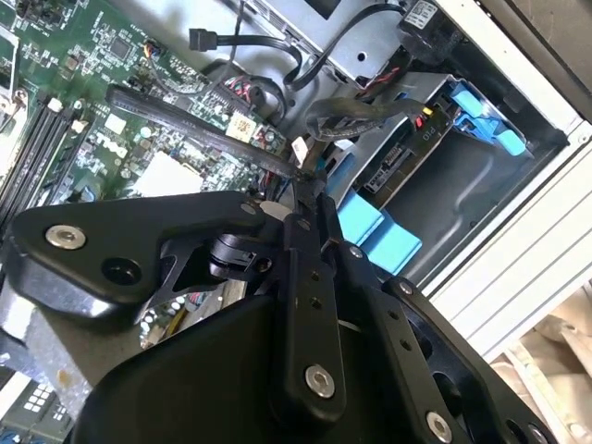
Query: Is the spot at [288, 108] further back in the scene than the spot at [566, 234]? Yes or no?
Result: no
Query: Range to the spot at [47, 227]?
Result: 0.068 metres
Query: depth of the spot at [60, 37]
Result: 0.270 metres
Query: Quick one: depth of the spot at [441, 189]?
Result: 0.249 metres
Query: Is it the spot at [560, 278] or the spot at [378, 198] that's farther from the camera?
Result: the spot at [560, 278]
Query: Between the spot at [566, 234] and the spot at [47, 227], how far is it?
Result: 0.471 metres
